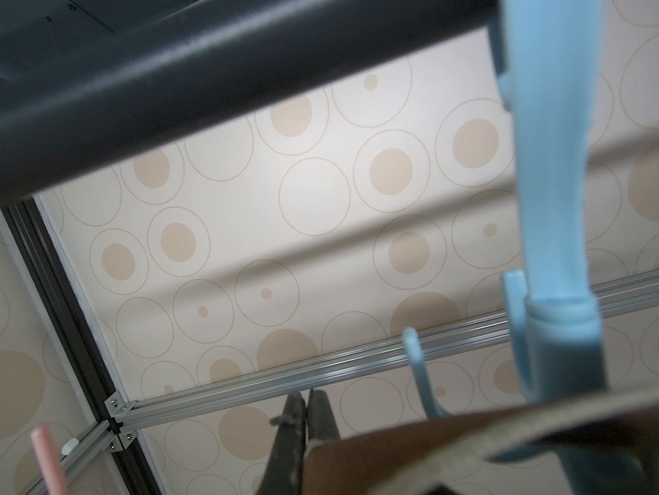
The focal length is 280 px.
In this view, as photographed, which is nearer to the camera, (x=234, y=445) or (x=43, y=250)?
(x=43, y=250)

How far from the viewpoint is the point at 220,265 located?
1.369 ft

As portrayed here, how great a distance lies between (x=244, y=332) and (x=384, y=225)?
0.884 ft

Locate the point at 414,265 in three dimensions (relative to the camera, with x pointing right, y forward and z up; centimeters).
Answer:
(12.2, 41.6, -2.4)

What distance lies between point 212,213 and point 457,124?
1.178 feet

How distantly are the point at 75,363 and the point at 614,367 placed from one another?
83.6 cm

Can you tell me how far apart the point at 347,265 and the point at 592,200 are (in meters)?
0.331

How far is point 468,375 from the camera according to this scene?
45.3 cm

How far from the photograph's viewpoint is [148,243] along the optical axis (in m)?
0.412

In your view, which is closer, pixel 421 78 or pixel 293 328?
pixel 421 78

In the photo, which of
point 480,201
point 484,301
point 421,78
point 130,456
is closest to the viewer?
point 421,78

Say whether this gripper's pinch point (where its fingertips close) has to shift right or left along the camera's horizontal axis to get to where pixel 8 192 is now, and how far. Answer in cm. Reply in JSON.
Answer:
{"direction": "left", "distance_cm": 5.8}

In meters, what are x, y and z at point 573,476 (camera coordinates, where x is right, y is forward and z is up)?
(0.050, 0.062, -0.045)

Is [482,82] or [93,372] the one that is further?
[93,372]

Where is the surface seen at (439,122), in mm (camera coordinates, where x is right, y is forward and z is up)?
(143, 378, 154)

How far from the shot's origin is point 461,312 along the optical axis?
43.0 cm

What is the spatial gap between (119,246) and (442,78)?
52.2 centimetres

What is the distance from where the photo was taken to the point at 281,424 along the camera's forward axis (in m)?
0.075

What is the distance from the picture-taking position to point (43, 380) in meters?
0.378

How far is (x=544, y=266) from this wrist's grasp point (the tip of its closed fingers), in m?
0.078

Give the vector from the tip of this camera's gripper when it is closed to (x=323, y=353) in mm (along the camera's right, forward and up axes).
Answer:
(-2, 351, -109)

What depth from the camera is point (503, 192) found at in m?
0.395

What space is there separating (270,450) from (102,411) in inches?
11.47

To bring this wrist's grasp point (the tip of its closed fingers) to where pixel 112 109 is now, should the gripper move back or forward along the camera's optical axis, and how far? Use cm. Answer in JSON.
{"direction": "back", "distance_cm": 4.9}

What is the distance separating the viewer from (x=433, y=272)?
41.8 cm

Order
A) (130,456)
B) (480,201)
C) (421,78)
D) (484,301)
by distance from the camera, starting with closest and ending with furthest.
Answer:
(421,78), (480,201), (484,301), (130,456)

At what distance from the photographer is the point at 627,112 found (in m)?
0.376
